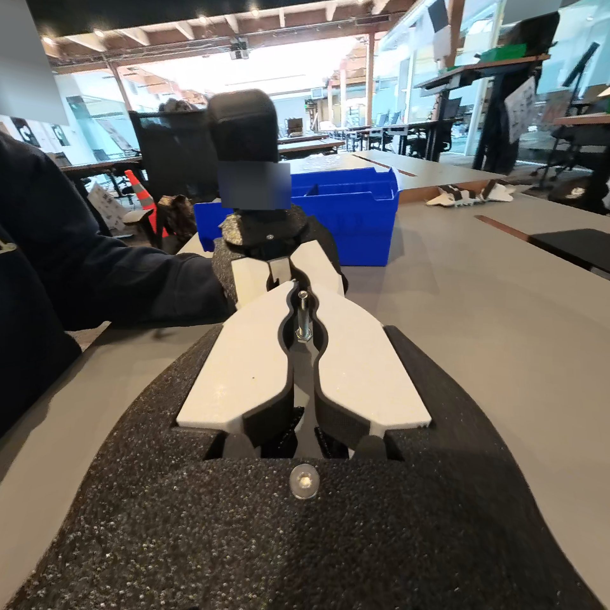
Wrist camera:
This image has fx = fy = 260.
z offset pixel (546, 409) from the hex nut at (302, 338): 2.6 cm
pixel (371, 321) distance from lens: 9.7 cm
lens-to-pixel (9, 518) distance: 15.1 cm
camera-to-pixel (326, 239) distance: 20.2 cm
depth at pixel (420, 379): 7.4 cm
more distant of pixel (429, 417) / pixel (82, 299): pixel (82, 299)
